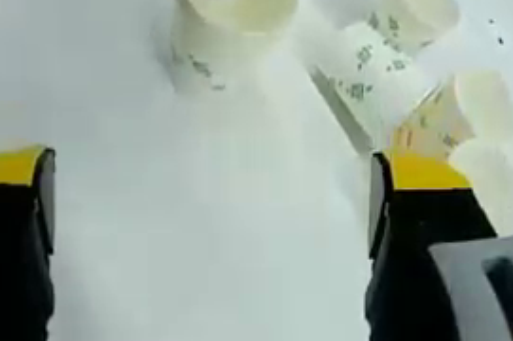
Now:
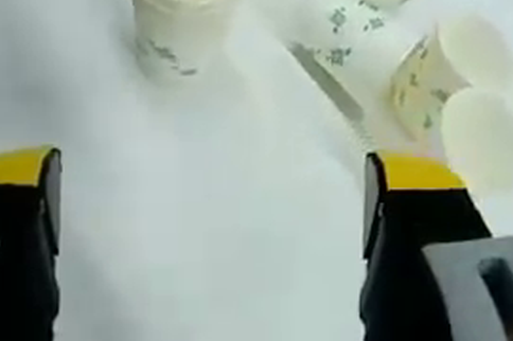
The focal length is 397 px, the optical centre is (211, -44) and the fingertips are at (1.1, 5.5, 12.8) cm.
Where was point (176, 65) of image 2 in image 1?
[209, 80]
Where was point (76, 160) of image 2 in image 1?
[96, 157]
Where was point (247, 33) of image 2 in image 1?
[277, 57]
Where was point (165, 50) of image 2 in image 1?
[202, 65]
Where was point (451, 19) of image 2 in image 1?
[467, 72]
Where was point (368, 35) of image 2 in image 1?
[389, 75]
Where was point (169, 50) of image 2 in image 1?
[206, 66]
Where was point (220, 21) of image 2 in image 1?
[262, 48]
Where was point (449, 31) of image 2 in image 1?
[464, 82]
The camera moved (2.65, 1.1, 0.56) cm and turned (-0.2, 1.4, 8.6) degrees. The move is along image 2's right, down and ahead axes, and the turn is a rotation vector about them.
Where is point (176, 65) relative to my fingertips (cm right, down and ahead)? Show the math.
Same point in image 1: (209, 80)
Lens distortion: small
Without the rotation = (209, 80) rotated by (0.2, -1.4, -8.6) degrees = (218, 78)
Disparity in x = 218 - 176 = 42 px
Pixels from centre = 218 - 211 = 7 px
Depth = (focal length * move right - pixels from centre * move ahead) / disparity = (397 * 2.65 - 7 * 0.56) / 42 = (1052.05 - 3.92) / 42 = 1048.13 / 42 = 25.0 cm
Right of the camera ≈ -2.2 cm
Down from the camera ≈ 7.1 cm
From the fingertips = (right, down, depth) - fingertips = (-2.2, 7.1, 25.0) - (1.1, 5.5, 12.8) = (-3.3, 1.6, 12.2) cm
Between the fingers? no
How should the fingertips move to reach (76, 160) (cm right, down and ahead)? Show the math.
Same point in image 1: (96, 157)
Lens distortion: too large to triangulate
Depth ≈ 21.1 cm
Right of the camera ≈ -8.3 cm
Down from the camera ≈ 12.5 cm
From the fingertips = (right, down, depth) - fingertips = (-8.3, 12.5, 21.1) - (1.1, 5.5, 12.8) = (-9.4, 7.0, 8.3) cm
Between the fingers? no
